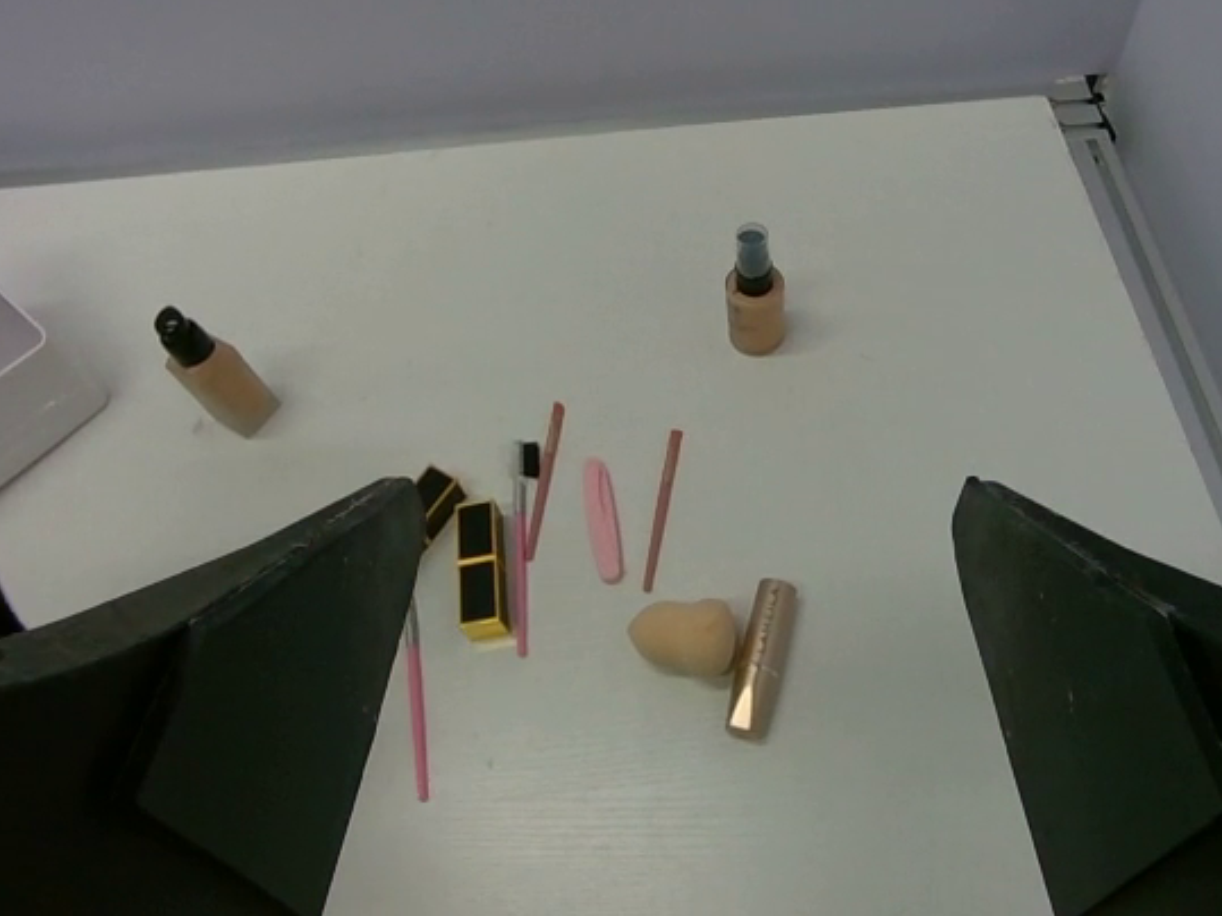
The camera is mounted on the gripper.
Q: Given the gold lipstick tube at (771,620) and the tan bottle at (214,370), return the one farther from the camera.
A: The tan bottle is farther.
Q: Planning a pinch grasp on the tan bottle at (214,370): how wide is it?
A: Just about 37 millimeters.
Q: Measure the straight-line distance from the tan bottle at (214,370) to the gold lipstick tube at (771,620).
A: That's roughly 358 millimeters.
